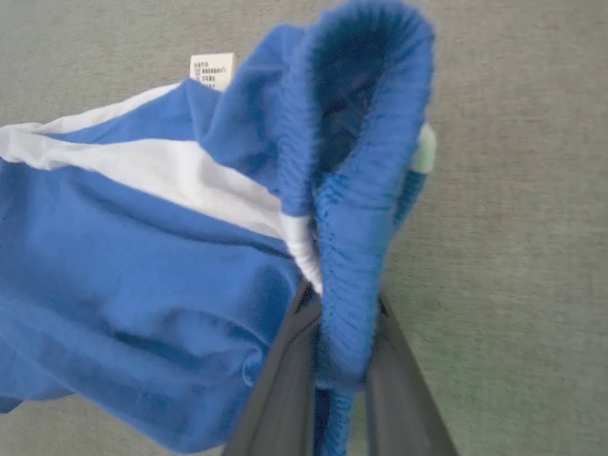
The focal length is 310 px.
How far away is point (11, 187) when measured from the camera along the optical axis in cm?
20.9

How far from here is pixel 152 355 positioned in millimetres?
138

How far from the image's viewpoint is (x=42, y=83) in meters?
0.253

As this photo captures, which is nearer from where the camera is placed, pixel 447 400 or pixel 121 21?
pixel 447 400

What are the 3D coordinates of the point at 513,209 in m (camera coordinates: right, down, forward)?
(0.083, -0.008, 0.114)

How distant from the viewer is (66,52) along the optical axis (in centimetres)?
25.5

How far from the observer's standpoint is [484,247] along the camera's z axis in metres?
0.114

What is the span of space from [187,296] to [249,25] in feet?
0.515

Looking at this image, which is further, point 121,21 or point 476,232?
point 121,21

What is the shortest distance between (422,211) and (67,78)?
0.263 m

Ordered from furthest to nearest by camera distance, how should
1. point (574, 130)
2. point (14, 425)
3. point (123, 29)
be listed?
point (123, 29) → point (14, 425) → point (574, 130)

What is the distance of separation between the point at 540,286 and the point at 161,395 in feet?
0.530

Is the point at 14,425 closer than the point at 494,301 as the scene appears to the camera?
No

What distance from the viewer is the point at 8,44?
307mm

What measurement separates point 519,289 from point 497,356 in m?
0.027

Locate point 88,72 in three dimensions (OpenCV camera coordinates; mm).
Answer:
(-146, -106, 233)

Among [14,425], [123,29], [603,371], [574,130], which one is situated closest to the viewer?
[603,371]

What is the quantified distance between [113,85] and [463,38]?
20.8cm

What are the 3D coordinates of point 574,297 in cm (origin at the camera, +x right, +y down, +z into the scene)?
(9.9, 2.5, 9.9)

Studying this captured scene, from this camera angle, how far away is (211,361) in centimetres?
13.1

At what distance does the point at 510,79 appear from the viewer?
0.128m

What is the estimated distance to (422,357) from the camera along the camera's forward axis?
11.4 cm
